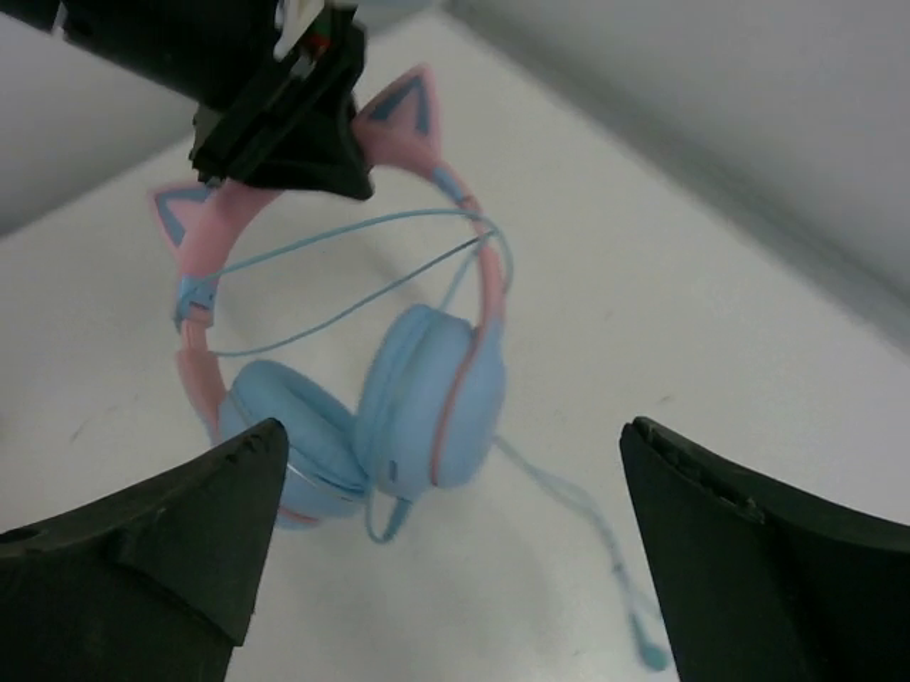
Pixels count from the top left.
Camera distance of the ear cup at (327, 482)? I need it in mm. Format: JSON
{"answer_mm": 246}
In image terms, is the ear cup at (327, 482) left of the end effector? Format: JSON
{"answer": true}
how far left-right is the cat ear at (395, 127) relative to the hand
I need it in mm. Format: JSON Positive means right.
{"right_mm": -27}
